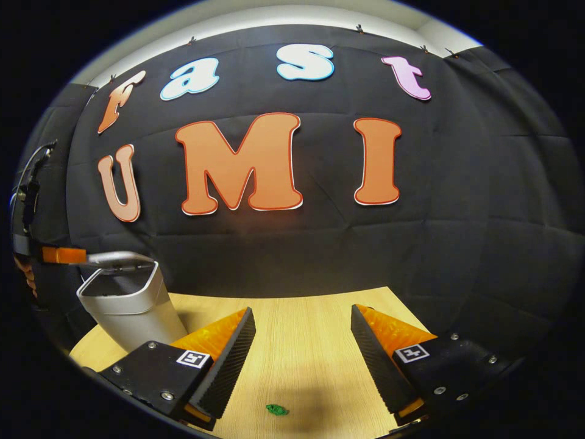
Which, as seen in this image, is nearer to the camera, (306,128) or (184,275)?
(306,128)

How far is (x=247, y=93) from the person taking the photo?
0.467 m

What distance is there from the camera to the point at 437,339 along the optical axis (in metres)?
0.061

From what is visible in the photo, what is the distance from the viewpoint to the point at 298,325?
53.6 cm

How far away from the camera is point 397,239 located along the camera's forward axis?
622mm

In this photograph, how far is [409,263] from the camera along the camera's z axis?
2.157 ft

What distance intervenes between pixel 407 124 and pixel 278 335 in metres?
0.887

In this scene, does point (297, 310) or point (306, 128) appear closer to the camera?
point (306, 128)

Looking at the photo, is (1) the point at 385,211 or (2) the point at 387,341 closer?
(2) the point at 387,341

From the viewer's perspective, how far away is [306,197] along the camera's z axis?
0.555 metres

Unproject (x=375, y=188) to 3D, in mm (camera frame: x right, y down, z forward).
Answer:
(255, -109, 558)

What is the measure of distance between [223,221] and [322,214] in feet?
0.973

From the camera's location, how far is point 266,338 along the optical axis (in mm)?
485

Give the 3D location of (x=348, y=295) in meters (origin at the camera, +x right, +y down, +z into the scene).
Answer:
(0.217, 0.330, 0.681)

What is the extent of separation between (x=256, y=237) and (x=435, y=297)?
0.912 meters

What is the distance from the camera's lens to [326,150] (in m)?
0.519

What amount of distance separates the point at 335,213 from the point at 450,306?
0.952 meters

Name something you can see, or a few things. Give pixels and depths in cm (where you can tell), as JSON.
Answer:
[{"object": "small green scrap", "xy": [276, 408]}, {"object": "white desktop bin", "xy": [131, 305]}, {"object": "wooden table", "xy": [300, 366], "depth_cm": 37.2}]
